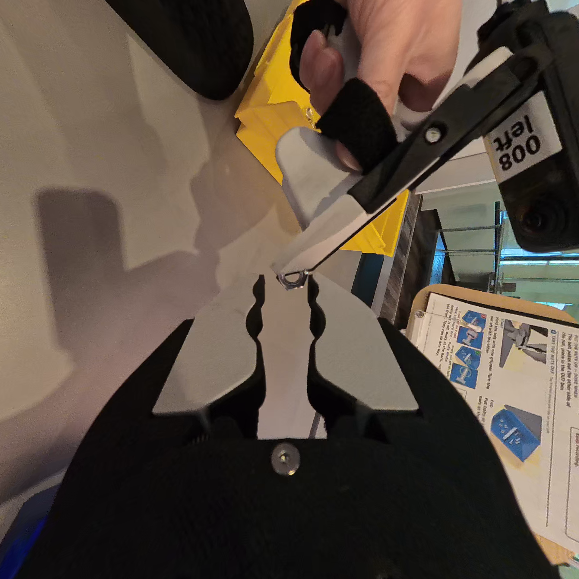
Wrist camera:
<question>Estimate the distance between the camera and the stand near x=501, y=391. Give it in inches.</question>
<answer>14.3 in.</answer>
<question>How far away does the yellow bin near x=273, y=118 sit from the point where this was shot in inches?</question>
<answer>9.4 in.</answer>
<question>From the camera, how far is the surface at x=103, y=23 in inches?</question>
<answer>7.6 in.</answer>
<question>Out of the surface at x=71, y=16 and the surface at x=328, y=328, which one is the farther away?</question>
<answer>The surface at x=71, y=16.</answer>
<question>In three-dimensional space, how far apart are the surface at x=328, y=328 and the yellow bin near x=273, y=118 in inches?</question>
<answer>9.3 in.</answer>
